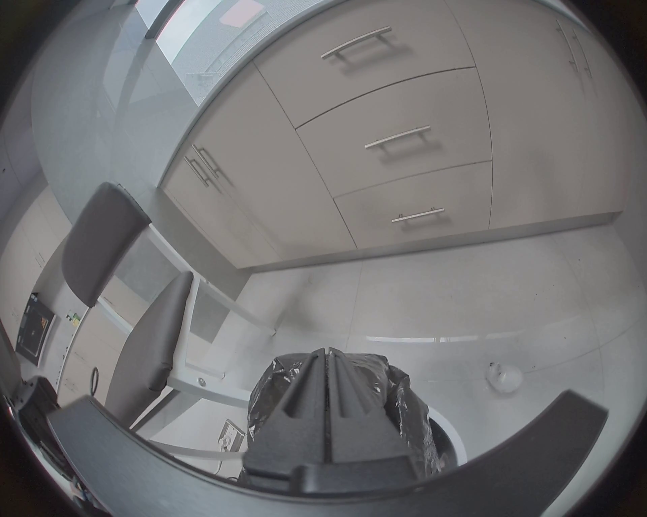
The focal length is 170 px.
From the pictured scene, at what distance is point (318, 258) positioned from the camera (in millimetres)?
840

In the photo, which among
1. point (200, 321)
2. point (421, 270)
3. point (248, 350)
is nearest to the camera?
point (421, 270)

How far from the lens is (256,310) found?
0.86 m

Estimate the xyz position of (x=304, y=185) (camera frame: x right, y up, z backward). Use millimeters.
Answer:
(-56, 223, -502)

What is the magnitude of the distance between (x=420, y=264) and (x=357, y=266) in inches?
10.07

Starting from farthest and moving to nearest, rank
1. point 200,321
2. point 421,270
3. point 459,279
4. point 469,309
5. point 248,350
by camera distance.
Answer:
point 200,321
point 248,350
point 421,270
point 459,279
point 469,309

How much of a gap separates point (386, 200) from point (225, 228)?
717 millimetres

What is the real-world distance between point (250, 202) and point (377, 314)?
0.60 m

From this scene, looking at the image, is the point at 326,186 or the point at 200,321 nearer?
the point at 326,186

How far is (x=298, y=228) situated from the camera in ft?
2.12

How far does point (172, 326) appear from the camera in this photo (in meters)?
0.22

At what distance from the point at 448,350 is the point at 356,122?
2.003 ft

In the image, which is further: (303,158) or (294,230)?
(294,230)

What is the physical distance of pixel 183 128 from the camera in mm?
397

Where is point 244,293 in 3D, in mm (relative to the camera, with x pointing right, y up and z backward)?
(-494, -212, -1028)

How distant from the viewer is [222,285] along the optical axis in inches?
37.75

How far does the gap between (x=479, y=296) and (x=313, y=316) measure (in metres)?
0.58

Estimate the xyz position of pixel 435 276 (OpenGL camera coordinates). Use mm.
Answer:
(382, -60, -531)

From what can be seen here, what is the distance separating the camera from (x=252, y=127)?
0.39 m

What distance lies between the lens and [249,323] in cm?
81.4

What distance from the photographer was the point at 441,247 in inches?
23.23

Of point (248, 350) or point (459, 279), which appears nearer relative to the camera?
point (459, 279)

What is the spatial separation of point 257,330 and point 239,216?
519 millimetres
